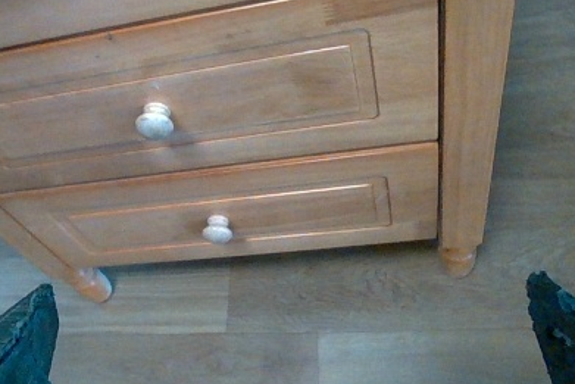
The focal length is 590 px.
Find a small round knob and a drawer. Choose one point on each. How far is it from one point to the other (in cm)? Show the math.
Small round knob: pixel (155, 124), depth ≈ 38.6 cm
Drawer: pixel (377, 194), depth ≈ 47.7 cm
Gap in the image plane ≈ 17.6 cm
Depth gap = 47.7 - 38.6 = 9.1 cm
Total distance = √(gap in the image plane² + depth gap²) = √(17.6² + 9.1²) = 19.8 cm
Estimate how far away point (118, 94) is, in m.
0.389
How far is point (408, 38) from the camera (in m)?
0.338
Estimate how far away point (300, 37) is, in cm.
34.0
